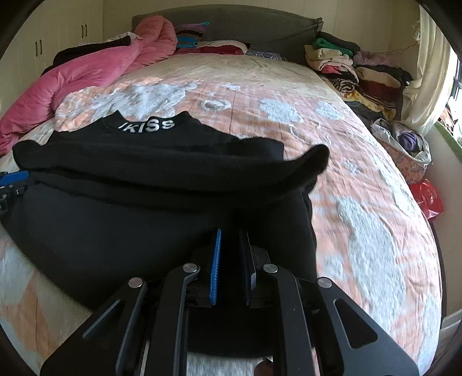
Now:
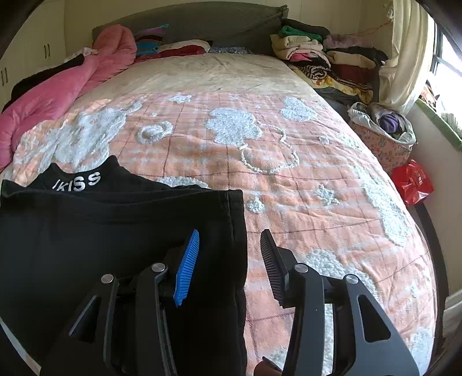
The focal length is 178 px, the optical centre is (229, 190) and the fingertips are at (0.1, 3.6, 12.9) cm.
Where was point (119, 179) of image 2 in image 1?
[193, 127]
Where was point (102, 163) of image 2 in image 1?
[175, 116]
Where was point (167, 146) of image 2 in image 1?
[230, 115]
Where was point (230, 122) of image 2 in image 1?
[278, 109]
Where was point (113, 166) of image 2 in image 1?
[187, 117]
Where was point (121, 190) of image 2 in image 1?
[196, 134]
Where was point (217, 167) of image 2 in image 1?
[273, 133]
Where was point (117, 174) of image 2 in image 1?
[191, 123]
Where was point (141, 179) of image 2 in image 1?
[214, 130]
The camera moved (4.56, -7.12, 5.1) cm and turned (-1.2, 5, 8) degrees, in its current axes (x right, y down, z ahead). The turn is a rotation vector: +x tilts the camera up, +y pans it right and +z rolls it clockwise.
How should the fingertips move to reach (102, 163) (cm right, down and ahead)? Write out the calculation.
Match in image 1: (175, 116)
Lens distortion: too large to triangulate
Depth ≈ 18.4 cm
Right of the camera ≈ -16.3 cm
Down from the camera ≈ -3.4 cm
Offset = (right, down, depth) - fingertips = (-16.3, -3.4, 18.4) - (0.1, 3.6, 12.9) = (-16.4, -7.0, 5.5) cm
Is that point where the fingertips would close? no
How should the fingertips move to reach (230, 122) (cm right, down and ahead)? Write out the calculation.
Match in image 1: (278, 109)
Lens distortion: too large to triangulate
Depth ≈ 29.0 cm
Right of the camera ≈ 0.2 cm
Down from the camera ≈ -11.5 cm
Offset = (right, down, depth) - fingertips = (0.2, -11.5, 29.0) - (0.1, 3.6, 12.9) = (0.1, -15.1, 16.1) cm
Is that point where the fingertips would close? no
